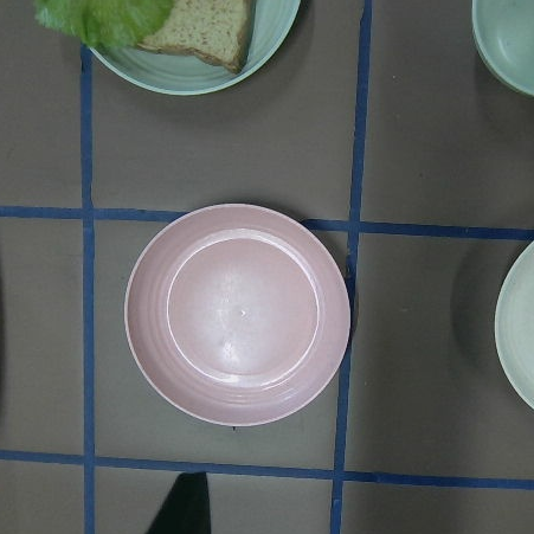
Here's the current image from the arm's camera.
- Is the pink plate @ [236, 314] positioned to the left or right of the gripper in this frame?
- left
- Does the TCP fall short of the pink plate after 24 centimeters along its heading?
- yes
